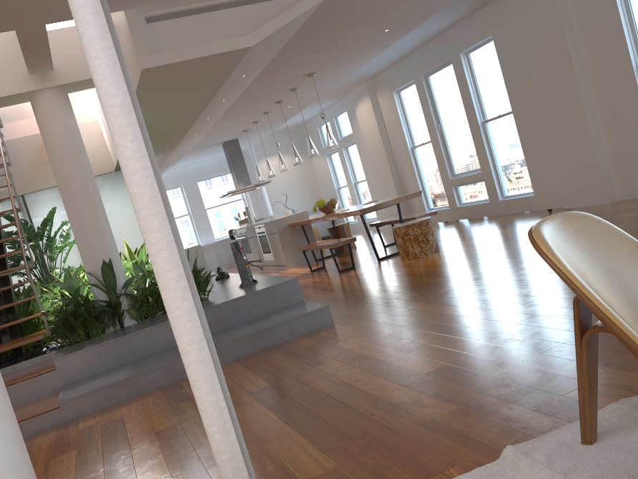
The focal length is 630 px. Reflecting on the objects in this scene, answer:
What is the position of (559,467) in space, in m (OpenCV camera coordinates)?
(0.72, 0.68, 1.90)

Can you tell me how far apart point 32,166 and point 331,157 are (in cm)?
675

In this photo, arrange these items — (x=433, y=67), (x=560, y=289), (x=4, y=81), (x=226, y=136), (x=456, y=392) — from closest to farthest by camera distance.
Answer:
(x=456, y=392) < (x=560, y=289) < (x=4, y=81) < (x=433, y=67) < (x=226, y=136)

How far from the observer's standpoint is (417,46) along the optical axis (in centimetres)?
949

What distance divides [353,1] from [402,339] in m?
3.13

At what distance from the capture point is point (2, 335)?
234 inches

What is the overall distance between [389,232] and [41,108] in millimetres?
7135

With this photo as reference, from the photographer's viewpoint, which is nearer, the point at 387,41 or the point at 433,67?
the point at 387,41

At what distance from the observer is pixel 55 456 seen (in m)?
3.58

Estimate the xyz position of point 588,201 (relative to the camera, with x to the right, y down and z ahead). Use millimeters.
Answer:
(3095, -430, 7373)

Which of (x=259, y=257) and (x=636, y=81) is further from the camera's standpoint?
(x=259, y=257)

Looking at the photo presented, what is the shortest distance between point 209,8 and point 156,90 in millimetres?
869

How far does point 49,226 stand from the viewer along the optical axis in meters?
8.36

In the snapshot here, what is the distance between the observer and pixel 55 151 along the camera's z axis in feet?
18.2

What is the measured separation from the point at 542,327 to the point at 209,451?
182 cm

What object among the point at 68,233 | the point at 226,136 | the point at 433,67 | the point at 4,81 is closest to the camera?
the point at 4,81

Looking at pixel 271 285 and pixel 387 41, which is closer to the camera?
pixel 271 285

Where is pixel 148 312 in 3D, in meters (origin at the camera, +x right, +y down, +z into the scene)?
(-1.54, 0.66, 5.70)

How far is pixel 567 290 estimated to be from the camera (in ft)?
13.0

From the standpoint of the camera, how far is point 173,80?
208 inches

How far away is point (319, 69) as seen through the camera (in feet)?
26.5

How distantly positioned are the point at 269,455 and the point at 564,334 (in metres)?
1.56

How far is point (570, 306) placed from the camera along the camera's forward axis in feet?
11.8
